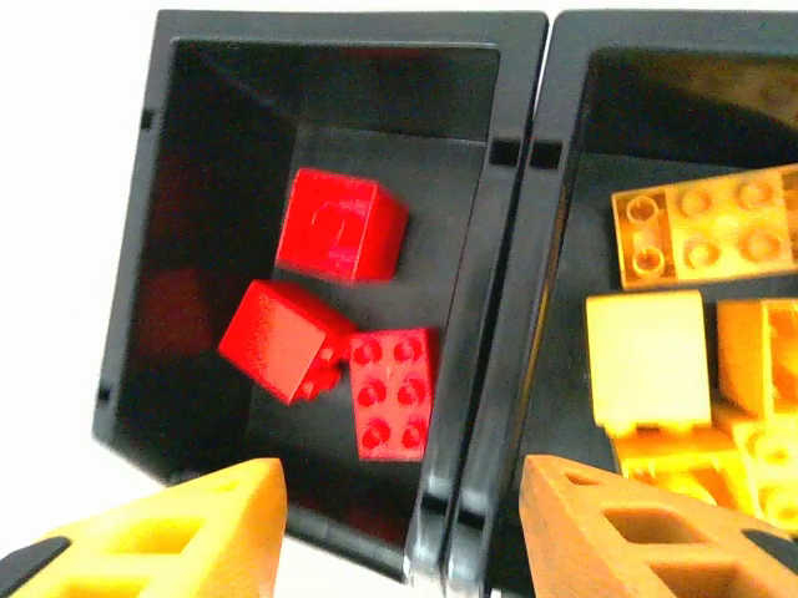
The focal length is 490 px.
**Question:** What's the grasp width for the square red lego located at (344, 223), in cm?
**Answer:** 4.7

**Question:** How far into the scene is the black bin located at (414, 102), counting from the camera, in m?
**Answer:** 0.167

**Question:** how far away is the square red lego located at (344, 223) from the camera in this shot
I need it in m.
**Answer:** 0.176

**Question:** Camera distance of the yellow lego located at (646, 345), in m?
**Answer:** 0.148

